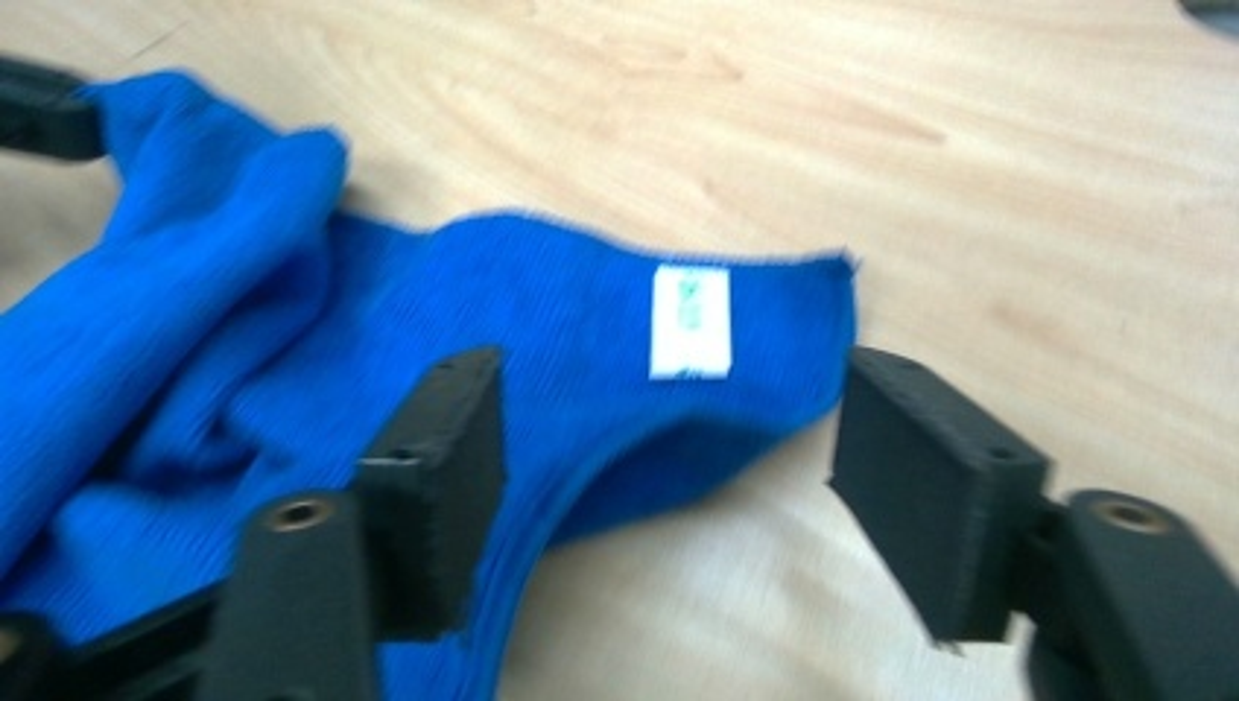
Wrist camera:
the small white label at x=691, y=328 grip opening: 21mm
depth at the blue cloth at x=217, y=351: 168mm
